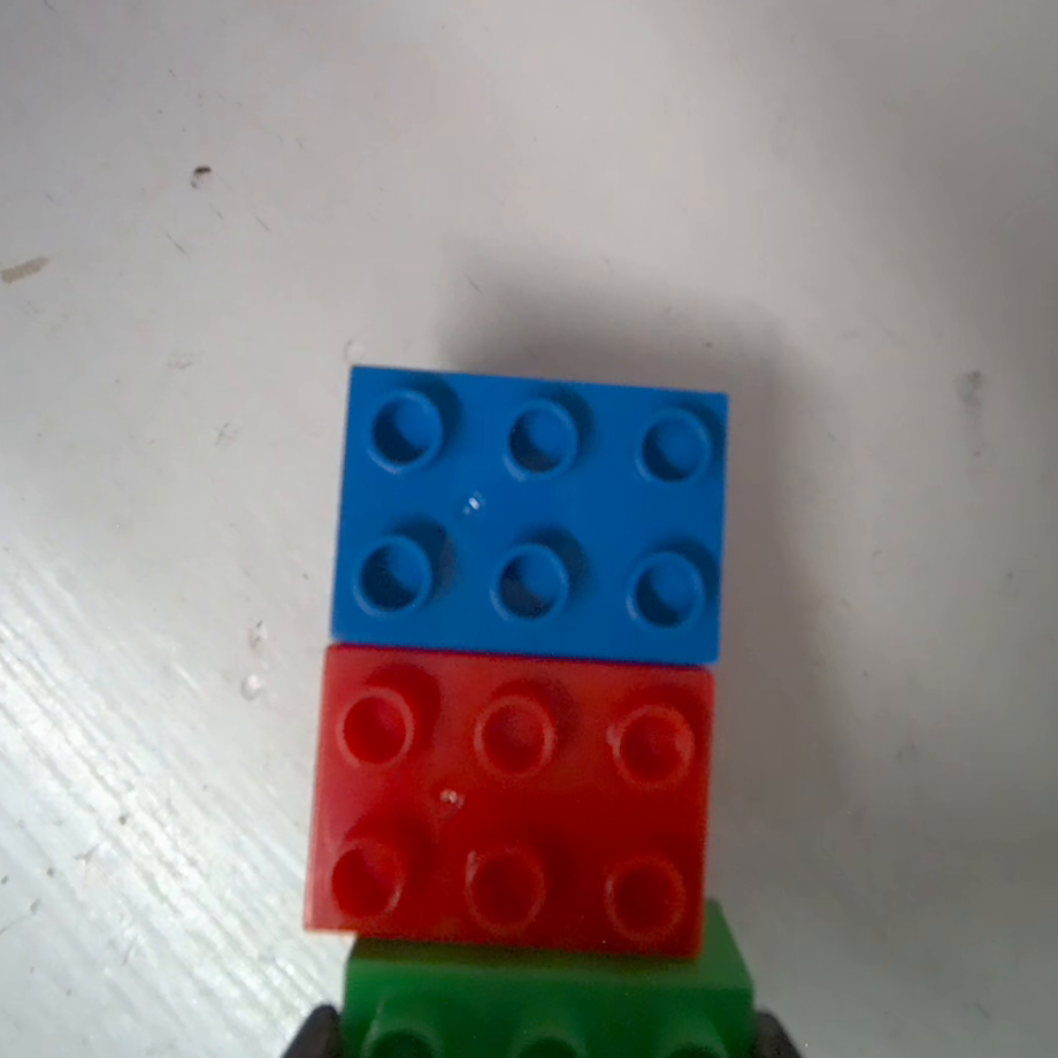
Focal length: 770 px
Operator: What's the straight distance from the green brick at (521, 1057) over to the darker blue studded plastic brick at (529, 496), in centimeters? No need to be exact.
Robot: about 5 centimeters
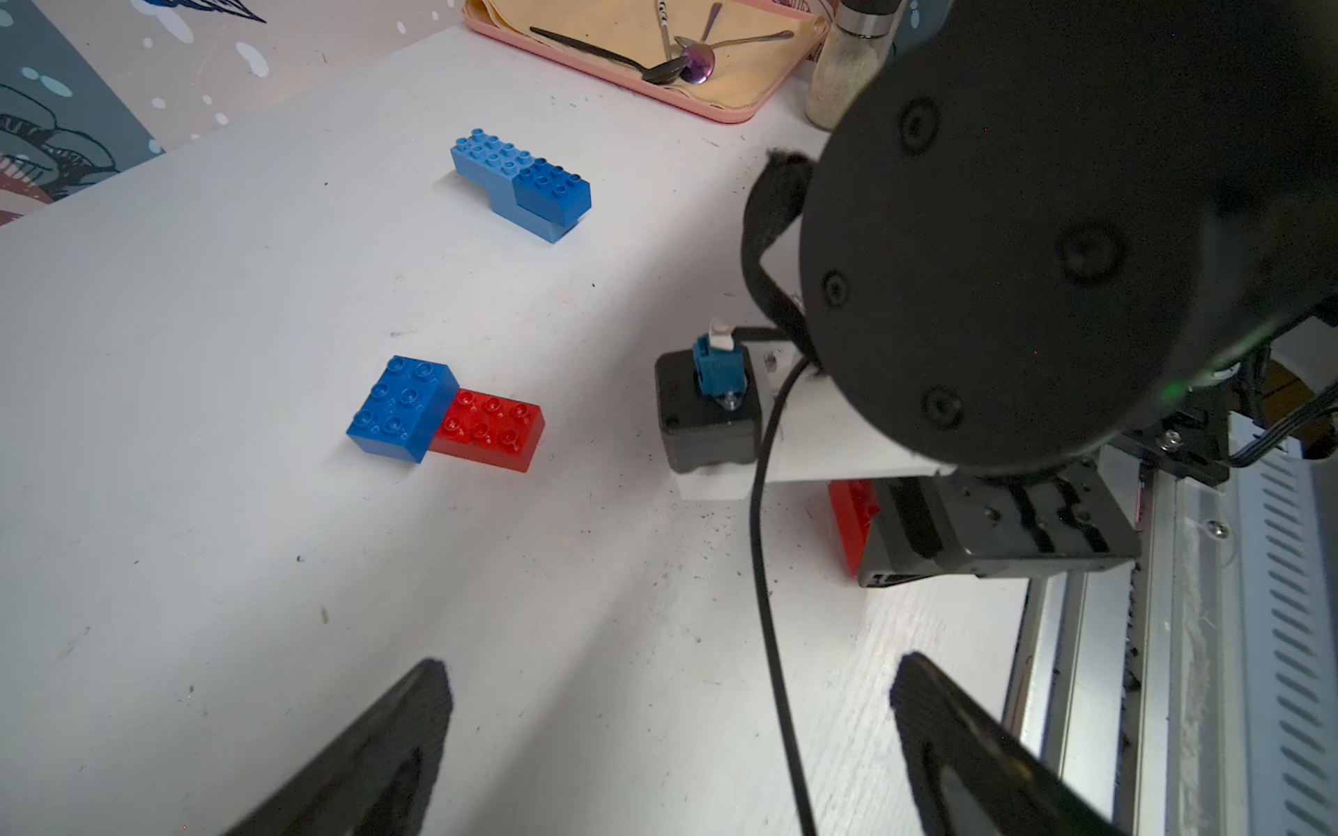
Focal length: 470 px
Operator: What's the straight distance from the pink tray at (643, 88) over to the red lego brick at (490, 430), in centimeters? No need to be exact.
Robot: about 40 centimeters
